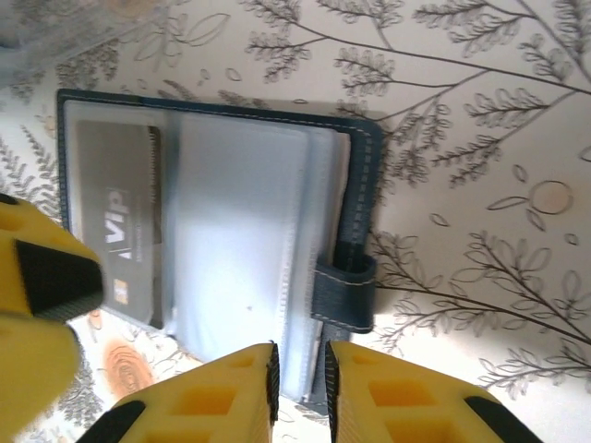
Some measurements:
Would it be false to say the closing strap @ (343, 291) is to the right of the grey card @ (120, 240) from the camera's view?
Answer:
No.
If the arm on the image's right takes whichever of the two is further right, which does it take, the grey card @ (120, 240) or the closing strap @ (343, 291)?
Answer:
The closing strap.
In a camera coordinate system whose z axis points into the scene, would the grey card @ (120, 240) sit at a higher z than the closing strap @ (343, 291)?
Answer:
Yes.
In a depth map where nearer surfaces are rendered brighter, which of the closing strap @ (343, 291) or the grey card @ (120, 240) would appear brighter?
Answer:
The closing strap.
